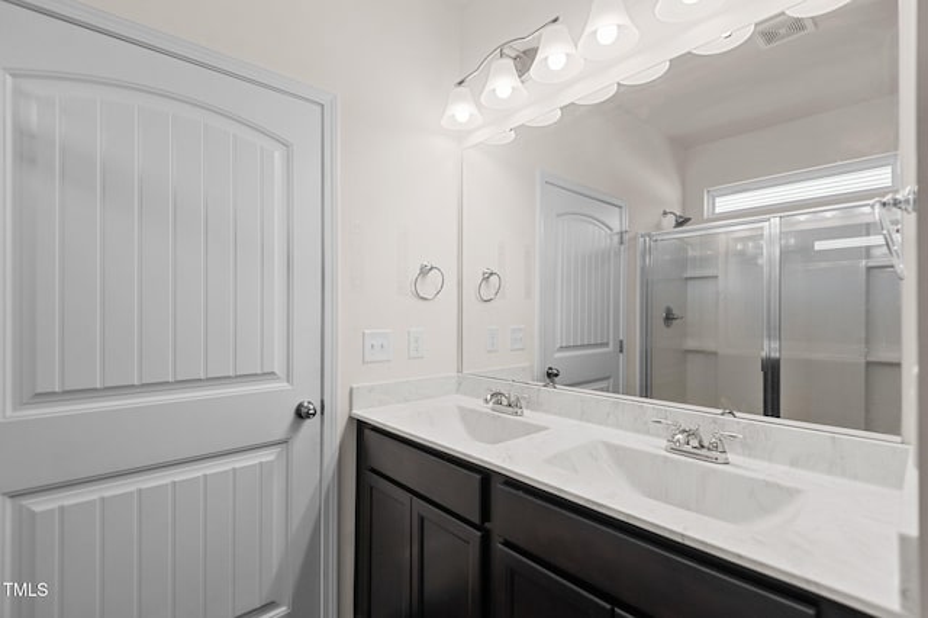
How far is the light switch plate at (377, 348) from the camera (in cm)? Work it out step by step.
Endpoints: (377, 329), (377, 362)
Real span: about 12.8 cm
Apparent span = 362 - 329 = 33 px
Focal length: about 460 px
Depth = focal length * real span / apparent span = 460 * 12.8 / 33 = 178.4 cm
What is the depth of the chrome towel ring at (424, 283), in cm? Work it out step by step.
Endpoints: (428, 263), (428, 301)
Real span: about 16.1 cm
Apparent span = 301 - 263 = 38 px
Depth = focal length * real span / apparent span = 460 * 16.1 / 38 = 194.9 cm
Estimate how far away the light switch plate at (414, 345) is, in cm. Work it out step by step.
Endpoints: (415, 328), (416, 359)
Real span: about 12.9 cm
Apparent span = sqrt((416 - 415)^2 + (359 - 328)^2) = 31 px
Depth = focal length * real span / apparent span = 460 * 12.9 / 31 = 191.4 cm
